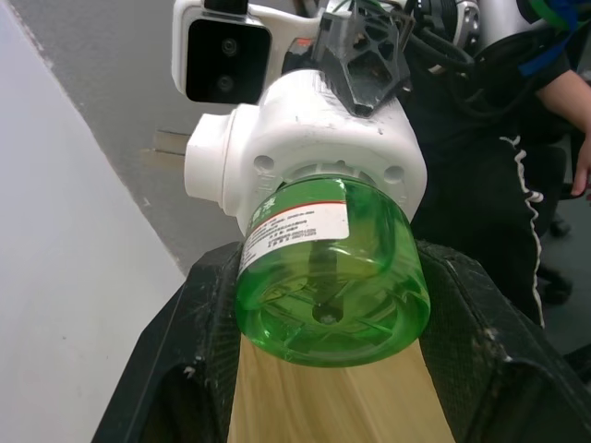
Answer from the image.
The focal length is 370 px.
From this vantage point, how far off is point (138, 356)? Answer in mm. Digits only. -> 61
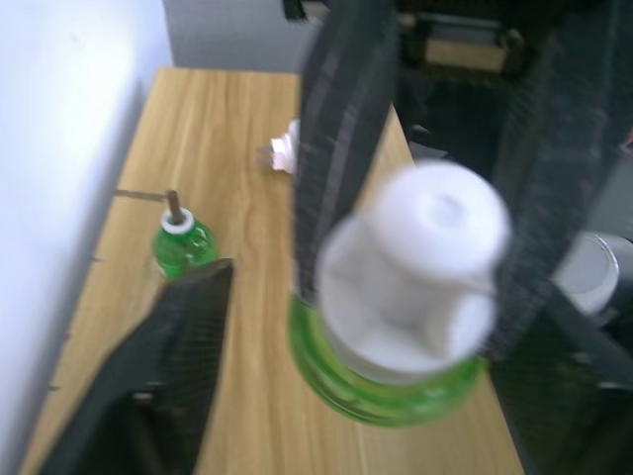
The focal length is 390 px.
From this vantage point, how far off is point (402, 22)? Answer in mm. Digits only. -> 88
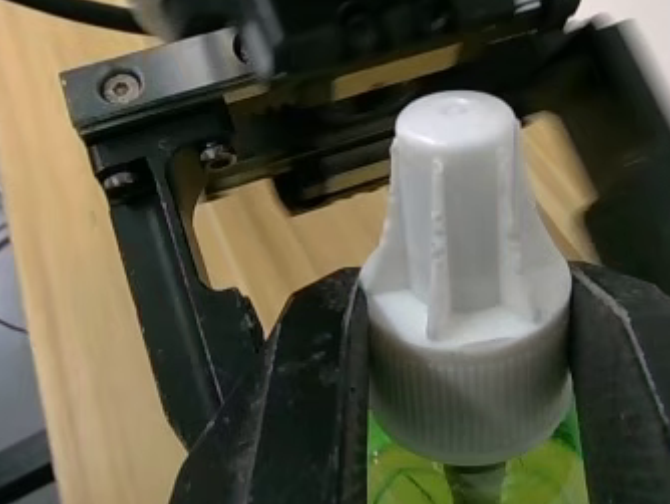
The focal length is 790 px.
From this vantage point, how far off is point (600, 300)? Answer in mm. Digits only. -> 81
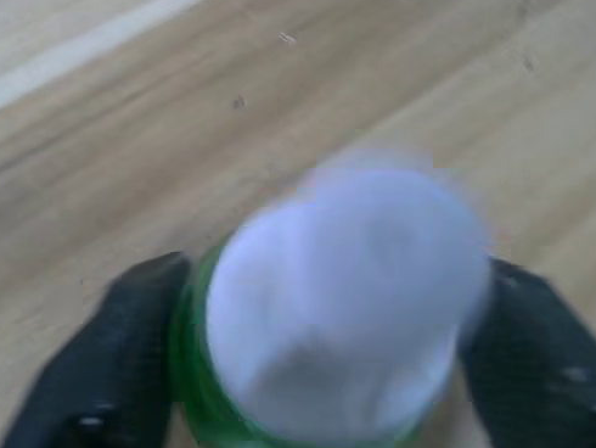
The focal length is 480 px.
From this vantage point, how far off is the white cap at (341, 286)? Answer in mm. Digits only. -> 70
